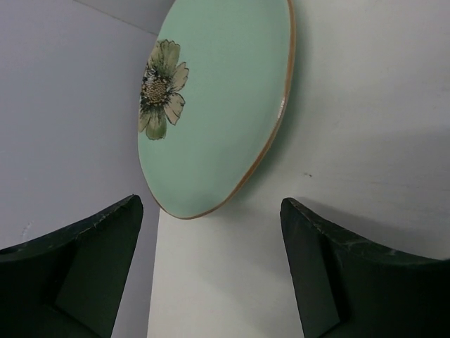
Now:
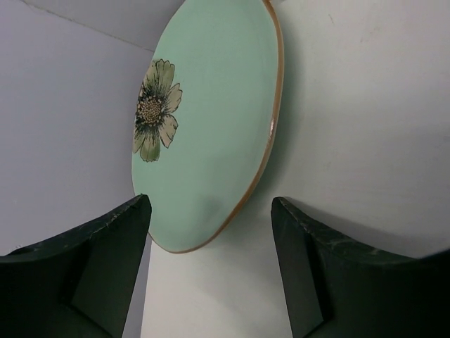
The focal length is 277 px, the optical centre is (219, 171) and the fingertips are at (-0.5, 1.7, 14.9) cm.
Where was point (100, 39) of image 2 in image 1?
[106, 21]
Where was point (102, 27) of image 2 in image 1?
[108, 9]
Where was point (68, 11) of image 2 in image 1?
out of view
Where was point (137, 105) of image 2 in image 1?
[142, 85]
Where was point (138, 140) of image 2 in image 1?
[144, 119]
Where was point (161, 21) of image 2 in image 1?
[166, 4]
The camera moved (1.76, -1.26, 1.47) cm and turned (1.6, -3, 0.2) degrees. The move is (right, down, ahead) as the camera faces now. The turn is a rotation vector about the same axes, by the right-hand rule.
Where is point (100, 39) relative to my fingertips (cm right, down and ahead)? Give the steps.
In image 1: (106, 21)
Lens distortion: small
With the camera's turn undone = (106, 21) rotated by (-1.6, 3, -0.2) degrees = (124, 34)
Disparity in x = 124 - 100 = 24 px
Pixels from centre = 124 - 219 = -95 px
Depth = (focal length * move right - pixels from centre * move ahead) / disparity = (277 * 1.76 - (-95) * 1.47) / 24 = (487.52 - (-139.65)) / 24 = 627.17 / 24 = 26.1 cm
Right of the camera ~ -11.5 cm
Down from the camera ~ -12.6 cm
From the fingertips = (right, down, depth) - fingertips = (-11.5, -12.6, 26.1) - (-0.5, 1.7, 14.9) = (-11.0, -14.3, 11.2) cm
Would closing now pinch that exact spot? no
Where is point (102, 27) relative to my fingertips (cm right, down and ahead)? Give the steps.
In image 1: (108, 9)
Lens distortion: small
With the camera's turn undone = (108, 9) rotated by (-1.6, 3, -0.2) degrees = (126, 23)
Disparity in x = 126 - 102 = 24 px
Pixels from centre = 126 - 219 = -93 px
Depth = (focal length * move right - pixels from centre * move ahead) / disparity = (277 * 1.76 - (-93) * 1.47) / 24 = (487.52 - (-136.71)) / 24 = 624.23 / 24 = 26.0 cm
Right of the camera ~ -11.2 cm
Down from the camera ~ -13.7 cm
From the fingertips = (right, down, depth) - fingertips = (-11.2, -13.7, 26.0) - (-0.5, 1.7, 14.9) = (-10.7, -15.4, 11.1) cm
Would closing now pinch that exact spot? no
